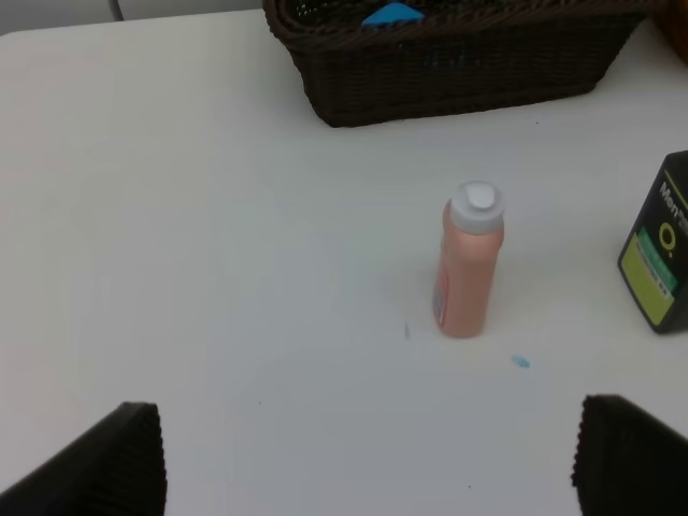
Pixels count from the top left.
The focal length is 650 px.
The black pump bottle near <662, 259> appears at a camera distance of 387 mm.
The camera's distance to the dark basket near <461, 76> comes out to 532 mm.
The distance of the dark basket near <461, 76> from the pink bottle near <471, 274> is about 230 mm.
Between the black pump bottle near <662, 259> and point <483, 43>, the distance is 219 mm.
